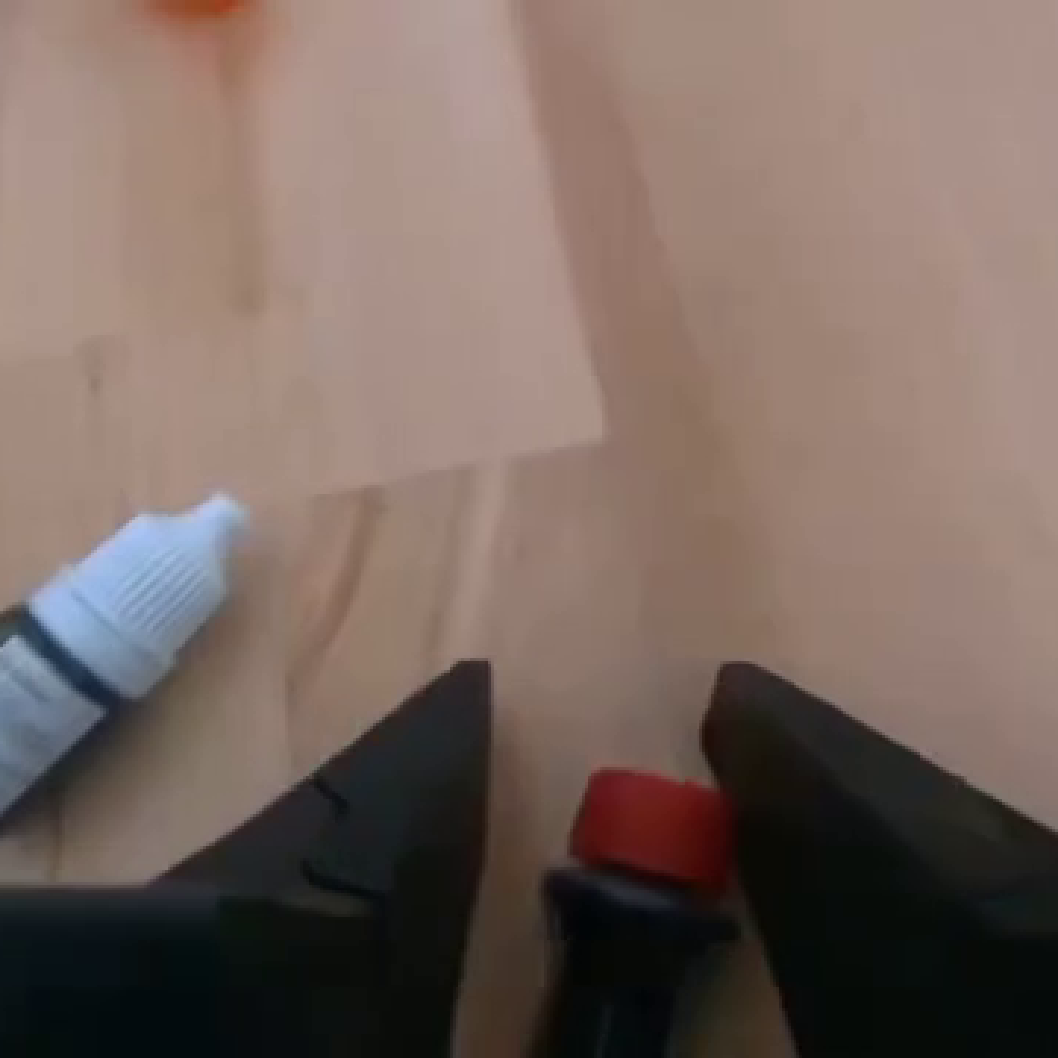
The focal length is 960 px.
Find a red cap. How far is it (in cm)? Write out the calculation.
Position in the image: (650, 833)
Opposite edges: (645, 880), (670, 777)
Apparent size = √((670 − 645)² + (880 − 777)²) = 106 px
Actual size ≈ 1.0 cm
Distance = focal length × actual size / apparent size = 960 × 1.0 / 106 = 9.1 cm
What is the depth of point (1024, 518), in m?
0.11
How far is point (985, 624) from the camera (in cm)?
10.4
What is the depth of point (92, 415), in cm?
14.4
